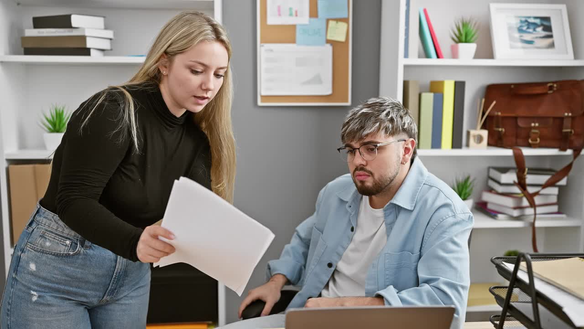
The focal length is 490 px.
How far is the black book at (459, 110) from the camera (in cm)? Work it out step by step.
Edge pixels: (460, 80), (457, 148)
Physical size ≈ 33.0 cm
Size in the image = √((460 − 457)² + (148 − 80)²) = 68 px
Depth = focal length × physical size / size in the image = 490 × 33.0 / 68 = 237.8 cm
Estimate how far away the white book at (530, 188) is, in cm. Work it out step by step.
Edge pixels: (487, 184), (558, 193)
Physical size ≈ 36.5 cm
Size in the image = √((558 − 487)² + (193 − 184)²) = 72 px
Depth = focal length × physical size / size in the image = 490 × 36.5 / 72 = 248.4 cm
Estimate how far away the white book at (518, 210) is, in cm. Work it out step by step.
Edge pixels: (487, 208), (558, 210)
Physical size ≈ 36.1 cm
Size in the image = √((558 − 487)² + (210 − 208)²) = 71 px
Depth = focal length × physical size / size in the image = 490 × 36.1 / 71 = 249.1 cm
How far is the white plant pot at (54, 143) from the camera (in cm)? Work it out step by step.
Edge pixels: (43, 134), (63, 134)
Physical size ≈ 9.6 cm
Size in the image = 63 − 43 = 20 px
Depth = focal length × physical size / size in the image = 490 × 9.6 / 20 = 235.2 cm
